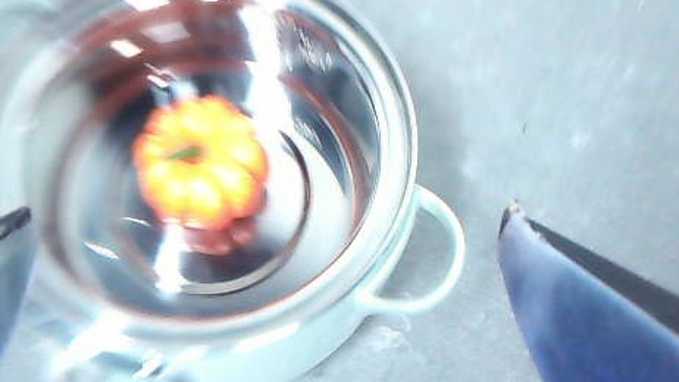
For the arm to point straight at the pot located at <175, 321>, its up/down shift in the gripper's own frame is 5.3 inches down.
Relative to my fingers, the orange pumpkin located at <202, 162> is on my left.
From the look of it, the orange pumpkin located at <202, 162> is 14.8 inches from the camera.
Relative to my fingers, the pot located at <175, 321> is on my left.
The along-axis distance from the fingertips to the pot located at <175, 321> works out to 5.2 inches.
